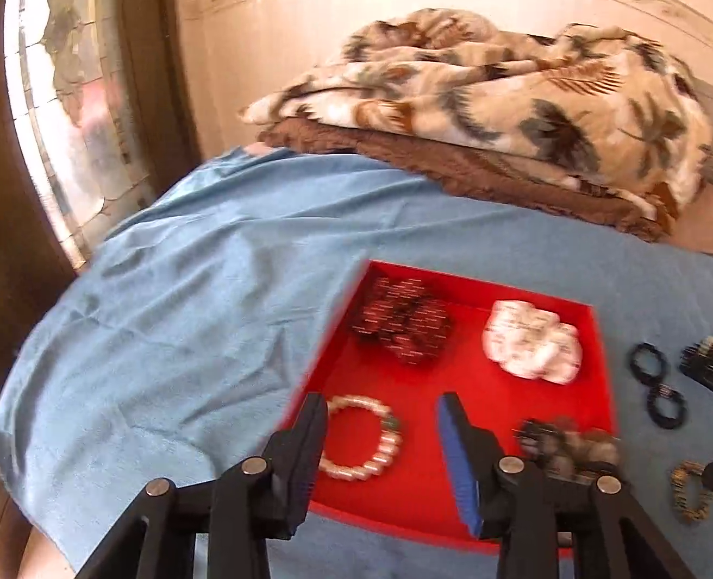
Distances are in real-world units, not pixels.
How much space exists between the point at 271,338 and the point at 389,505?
0.185m

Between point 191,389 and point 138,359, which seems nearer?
point 191,389

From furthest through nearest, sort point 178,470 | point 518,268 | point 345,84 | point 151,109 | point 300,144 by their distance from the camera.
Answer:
point 151,109
point 300,144
point 345,84
point 518,268
point 178,470

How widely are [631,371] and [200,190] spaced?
0.693 meters

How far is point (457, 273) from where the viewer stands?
0.371 meters

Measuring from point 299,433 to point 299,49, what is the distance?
1034mm

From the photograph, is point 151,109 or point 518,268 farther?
point 151,109

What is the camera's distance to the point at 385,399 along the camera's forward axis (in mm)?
250

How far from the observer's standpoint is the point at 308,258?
40.3cm

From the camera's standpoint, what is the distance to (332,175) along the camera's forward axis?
568mm

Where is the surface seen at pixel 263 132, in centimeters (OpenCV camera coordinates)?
(-24.1, -40.1, 76.4)

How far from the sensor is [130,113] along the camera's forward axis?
0.720m

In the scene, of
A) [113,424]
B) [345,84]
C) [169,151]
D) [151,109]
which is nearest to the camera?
[113,424]

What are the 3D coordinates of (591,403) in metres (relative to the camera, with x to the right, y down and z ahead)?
(0.196, 0.093, 0.216)

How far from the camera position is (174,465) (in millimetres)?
206

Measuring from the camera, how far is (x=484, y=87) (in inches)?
18.25

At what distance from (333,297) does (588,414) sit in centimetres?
27.1

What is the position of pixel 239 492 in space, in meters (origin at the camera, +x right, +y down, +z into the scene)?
(-0.029, 0.047, 0.065)

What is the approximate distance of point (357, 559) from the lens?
158 mm

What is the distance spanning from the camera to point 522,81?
1.422 feet

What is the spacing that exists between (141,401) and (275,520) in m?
0.271

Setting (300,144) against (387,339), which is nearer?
(387,339)

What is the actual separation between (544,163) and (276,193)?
17.65 inches
